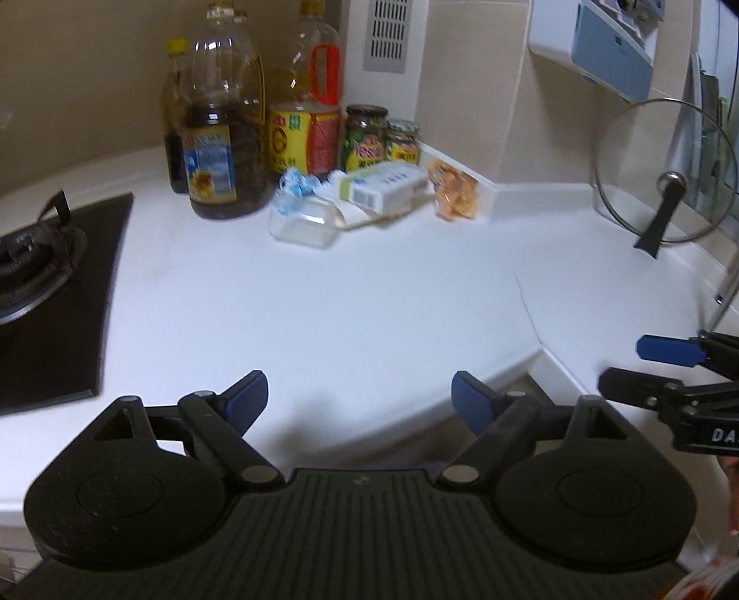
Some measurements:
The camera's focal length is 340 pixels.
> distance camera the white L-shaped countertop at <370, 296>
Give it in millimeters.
It's roughly 326 mm from the lens.
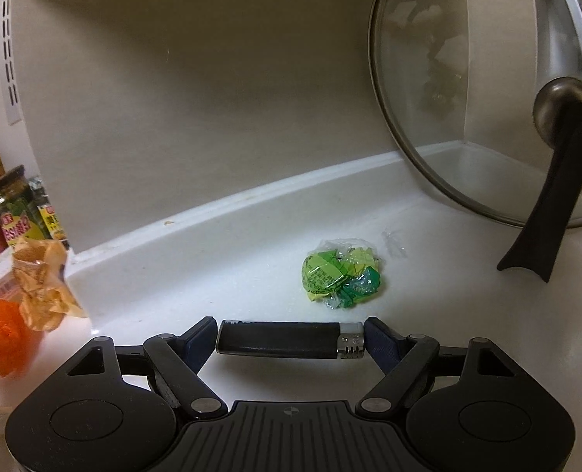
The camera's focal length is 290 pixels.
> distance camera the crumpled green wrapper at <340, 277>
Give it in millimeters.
It's roughly 176 mm from the lens.
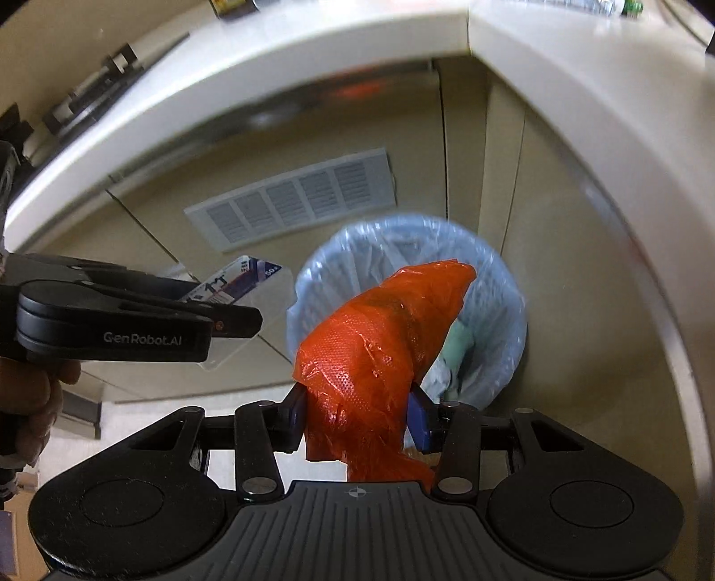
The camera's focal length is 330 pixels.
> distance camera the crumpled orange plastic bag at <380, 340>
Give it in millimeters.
It's roughly 128 mm from the lens.
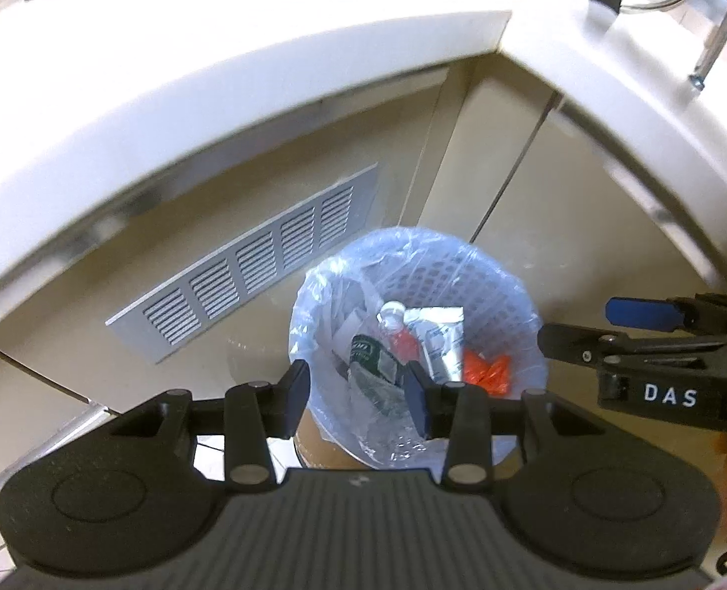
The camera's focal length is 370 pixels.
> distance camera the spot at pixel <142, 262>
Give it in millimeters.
It's roughly 178 mm from the lens.
